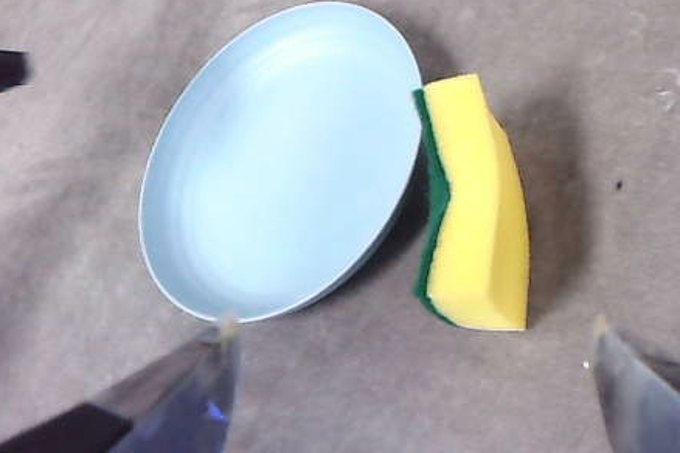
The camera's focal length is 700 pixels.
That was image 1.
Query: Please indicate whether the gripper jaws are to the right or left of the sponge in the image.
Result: left
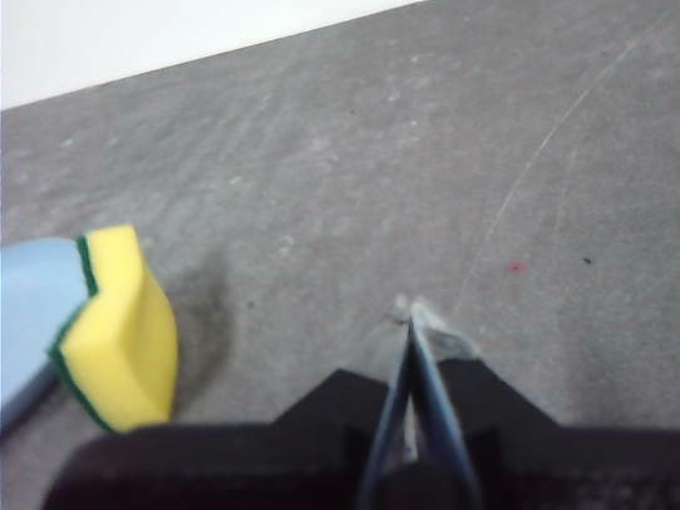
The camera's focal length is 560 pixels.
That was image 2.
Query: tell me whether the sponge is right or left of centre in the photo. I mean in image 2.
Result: left
